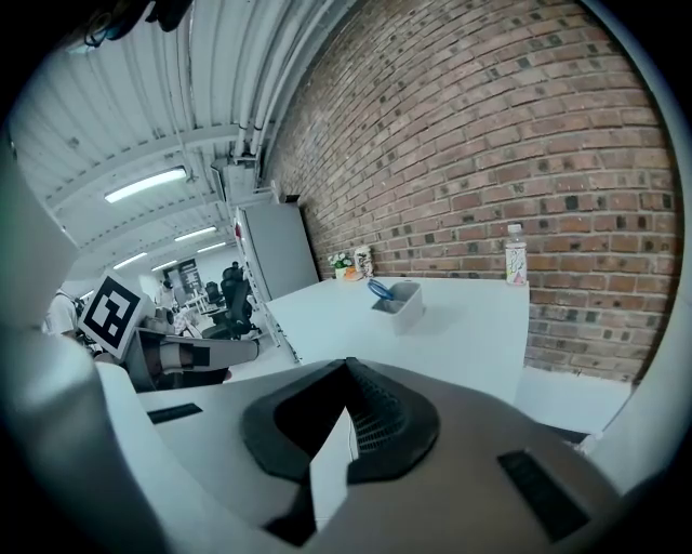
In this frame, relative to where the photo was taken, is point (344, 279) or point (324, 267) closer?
point (344, 279)

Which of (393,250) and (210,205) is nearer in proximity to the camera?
(393,250)

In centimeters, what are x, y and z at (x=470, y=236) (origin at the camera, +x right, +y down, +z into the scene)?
(46.0, -15.3, 50.6)

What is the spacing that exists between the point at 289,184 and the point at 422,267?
1681 millimetres

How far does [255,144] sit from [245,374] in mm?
2694

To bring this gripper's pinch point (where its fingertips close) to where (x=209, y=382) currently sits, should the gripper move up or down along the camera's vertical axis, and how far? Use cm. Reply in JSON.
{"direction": "down", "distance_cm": 6.8}

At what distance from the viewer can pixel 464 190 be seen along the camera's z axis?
468 mm

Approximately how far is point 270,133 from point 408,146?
2.176 meters

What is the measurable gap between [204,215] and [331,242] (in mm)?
4507

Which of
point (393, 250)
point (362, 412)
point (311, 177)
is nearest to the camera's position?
point (362, 412)

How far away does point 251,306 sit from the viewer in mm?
2327

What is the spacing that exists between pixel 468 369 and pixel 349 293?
0.612 m

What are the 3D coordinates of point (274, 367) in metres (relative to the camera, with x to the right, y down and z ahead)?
(-0.766, 0.953, 1.535)

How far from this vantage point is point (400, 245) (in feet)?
2.576

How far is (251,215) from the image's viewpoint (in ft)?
3.990

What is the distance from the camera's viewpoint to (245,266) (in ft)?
5.513

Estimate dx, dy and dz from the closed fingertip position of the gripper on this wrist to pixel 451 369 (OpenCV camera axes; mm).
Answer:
(180, 97, 113)

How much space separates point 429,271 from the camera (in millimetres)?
695

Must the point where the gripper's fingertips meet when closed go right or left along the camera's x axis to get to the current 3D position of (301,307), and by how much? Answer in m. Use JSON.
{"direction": "left", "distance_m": 0.210}

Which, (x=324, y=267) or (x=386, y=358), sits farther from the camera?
(x=324, y=267)

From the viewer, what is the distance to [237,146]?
1477 millimetres

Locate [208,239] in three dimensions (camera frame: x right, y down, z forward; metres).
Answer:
(-3.816, -1.064, 3.677)

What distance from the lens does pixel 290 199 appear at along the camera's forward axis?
1347 mm

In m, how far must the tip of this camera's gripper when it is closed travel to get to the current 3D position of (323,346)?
0.323

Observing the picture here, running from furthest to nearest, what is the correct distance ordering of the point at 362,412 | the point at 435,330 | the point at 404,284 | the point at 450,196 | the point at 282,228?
the point at 282,228, the point at 450,196, the point at 404,284, the point at 435,330, the point at 362,412

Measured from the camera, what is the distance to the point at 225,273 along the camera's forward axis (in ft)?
6.729

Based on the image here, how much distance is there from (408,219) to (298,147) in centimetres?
128.2
